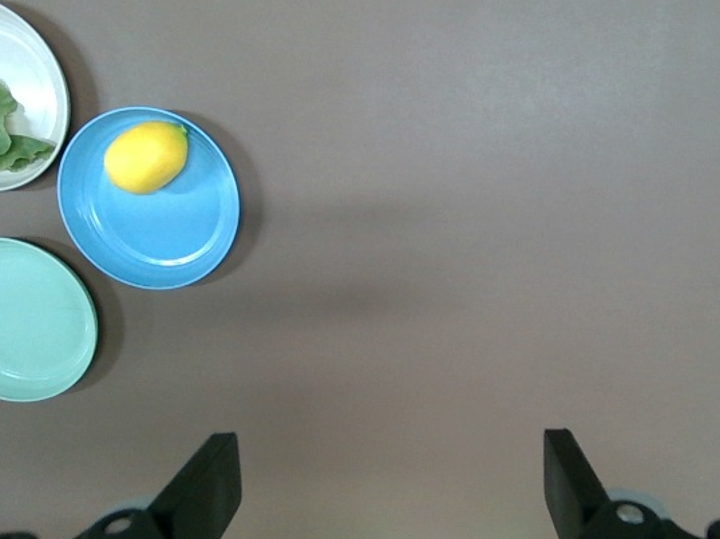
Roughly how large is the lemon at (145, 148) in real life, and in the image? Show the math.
True span ≈ 7.3 cm
Edges: (145, 122), (145, 193)
Apparent span = 193 - 122 = 71 px
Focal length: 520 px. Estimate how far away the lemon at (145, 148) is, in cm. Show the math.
Depth = focal length * true span / apparent span = 520 * 7.3 / 71 = 53.5 cm
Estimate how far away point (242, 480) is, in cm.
65.9
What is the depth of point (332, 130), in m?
0.57
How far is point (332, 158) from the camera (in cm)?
57.2
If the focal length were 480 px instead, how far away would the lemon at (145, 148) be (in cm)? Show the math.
Depth = focal length * true span / apparent span = 480 * 7.3 / 71 = 49.4 cm
